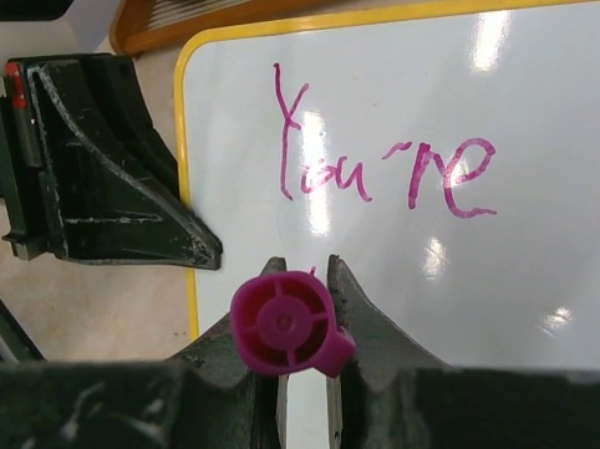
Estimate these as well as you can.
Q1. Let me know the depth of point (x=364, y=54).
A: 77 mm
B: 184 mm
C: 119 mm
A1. B

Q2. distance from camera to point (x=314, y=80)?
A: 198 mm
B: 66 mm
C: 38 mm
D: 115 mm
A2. A

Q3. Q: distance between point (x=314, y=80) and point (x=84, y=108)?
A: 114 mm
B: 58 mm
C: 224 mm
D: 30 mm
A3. A

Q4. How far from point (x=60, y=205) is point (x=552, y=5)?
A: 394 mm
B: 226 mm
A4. B

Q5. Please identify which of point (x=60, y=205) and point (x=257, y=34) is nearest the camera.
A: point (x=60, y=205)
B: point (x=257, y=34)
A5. B

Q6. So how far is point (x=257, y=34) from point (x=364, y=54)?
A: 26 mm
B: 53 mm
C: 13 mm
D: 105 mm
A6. B

